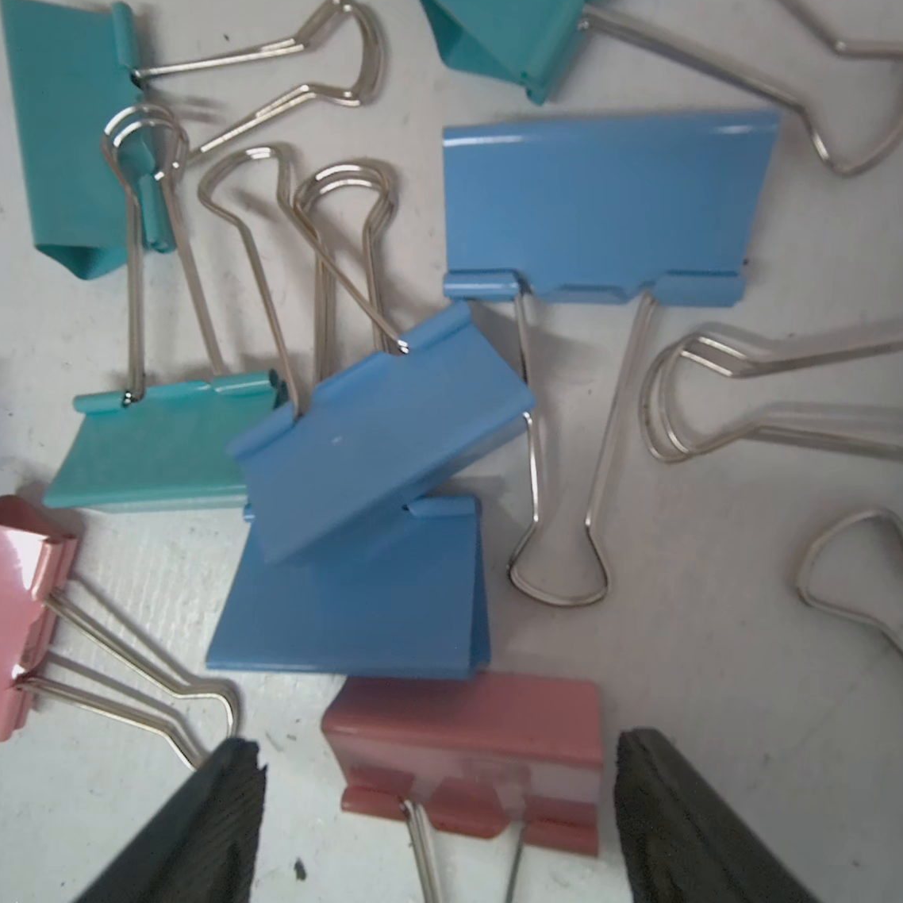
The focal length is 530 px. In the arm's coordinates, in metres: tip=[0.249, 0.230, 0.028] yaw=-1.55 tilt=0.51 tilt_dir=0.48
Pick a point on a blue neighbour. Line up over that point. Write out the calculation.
Blue neighbour: at (347, 603)
Spot straight below the gripper: (426, 755)
Gap right in the image ≈ -0.014 m
Gap up in the image ≈ 0.025 m
Image right, in the arm's axes = (cos(yaw), sin(yaw)) = (cos(-1.55), sin(-1.55)) = (0.021, -1.000)
Image up, in the arm's axes = (-sin(yaw), cos(yaw)) = (1.000, 0.021)
Move = gap right × image right + gap up × image up = -0.014 × (0.021, -1.000) + 0.025 × (1.000, 0.021) = (0.025, 0.015) m
Target = tip + move = (0.249, 0.230) + (0.025, 0.015) = (0.274, 0.245) m
Length of the move = √(0.025² + 0.015²) = 0.029 m
Already lined up (within 0.02 m)? 0.029 ≥ 0.02, so no
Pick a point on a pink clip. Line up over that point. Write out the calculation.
Pink clip: at (470, 716)
Spot straight below the gripper: (426, 755)
Gap right in the image ≈ 0.007 m
Gap up in the image ≈ 0.008 m
Image right, in the arm's axes = (cos(yaw), sin(yaw)) = (cos(-1.55), sin(-1.55)) = (0.021, -1.000)
Image up, in the arm's axes = (-sin(yaw), cos(yaw)) = (1.000, 0.021)
Move = gap right × image right + gap up × image up = 0.007 × (0.021, -1.000) + 0.008 × (1.000, 0.021) = (0.008, -0.007) m
Target = tip + move = (0.249, 0.230) + (0.008, -0.007) = (0.257, 0.223) m
Length of the move = √(0.008² + (-0.007)²) = 0.011 m
Already lined up (within 0.02 m)? 0.011 < 0.02, so yes
